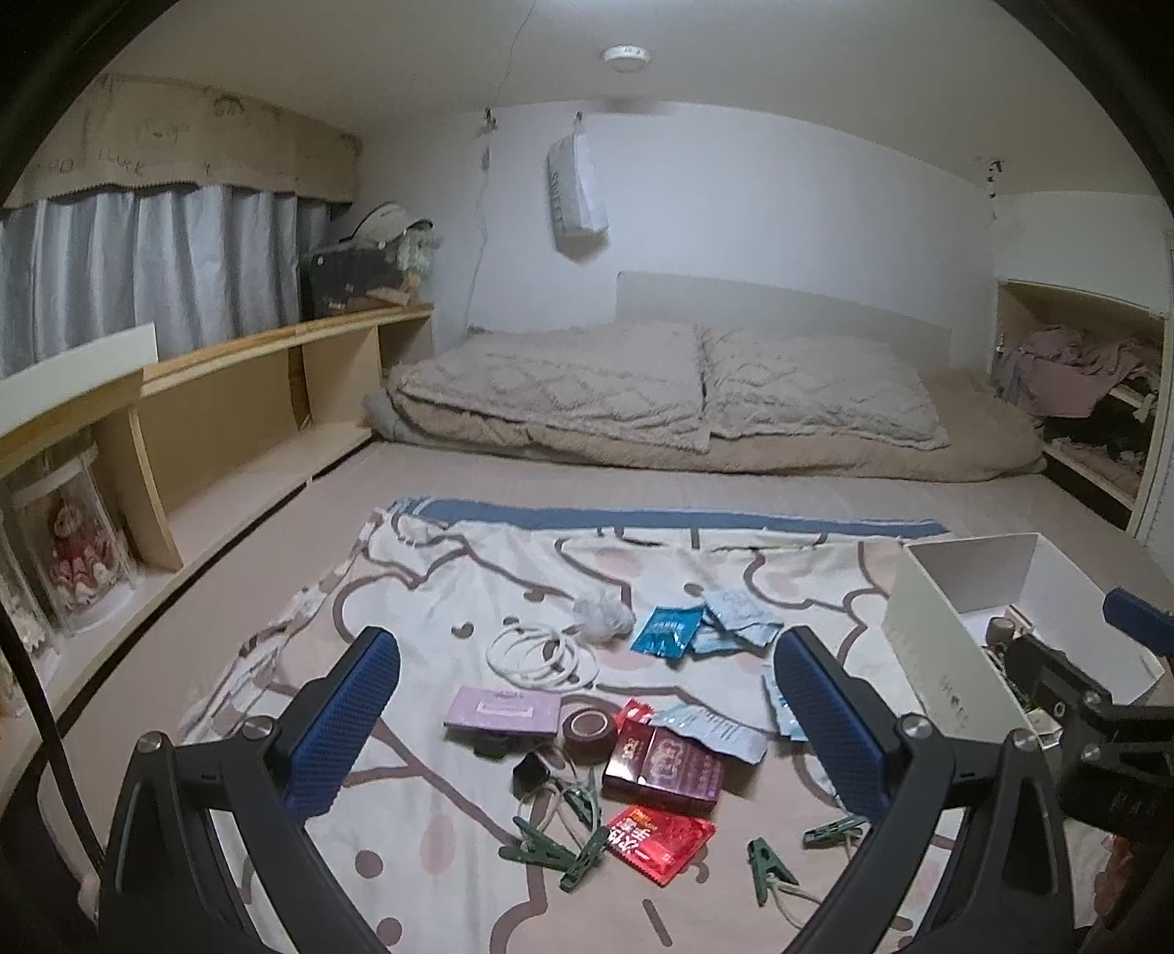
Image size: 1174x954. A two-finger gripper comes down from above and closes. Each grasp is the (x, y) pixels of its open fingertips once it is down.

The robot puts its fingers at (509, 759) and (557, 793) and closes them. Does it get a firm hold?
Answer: Yes

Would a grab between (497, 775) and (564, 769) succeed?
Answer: Yes

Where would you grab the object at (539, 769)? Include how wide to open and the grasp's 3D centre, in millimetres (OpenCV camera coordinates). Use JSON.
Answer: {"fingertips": [[513, 760], [553, 791]], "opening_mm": 42, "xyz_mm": [-39, 211, 304]}

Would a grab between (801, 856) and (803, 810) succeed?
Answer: No

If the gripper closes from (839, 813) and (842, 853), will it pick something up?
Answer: Yes

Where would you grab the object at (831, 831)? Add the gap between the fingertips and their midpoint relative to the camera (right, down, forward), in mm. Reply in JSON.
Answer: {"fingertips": [[834, 815], [834, 853]], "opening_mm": 36, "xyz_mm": [188, 247, 231]}

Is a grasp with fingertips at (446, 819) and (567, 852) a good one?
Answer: No

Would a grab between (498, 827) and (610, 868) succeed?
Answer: Yes

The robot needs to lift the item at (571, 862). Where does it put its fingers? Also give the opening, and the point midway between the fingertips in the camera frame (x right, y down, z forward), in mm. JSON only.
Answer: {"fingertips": [[498, 826], [623, 856]], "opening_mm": 90, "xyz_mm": [-17, 233, 247]}

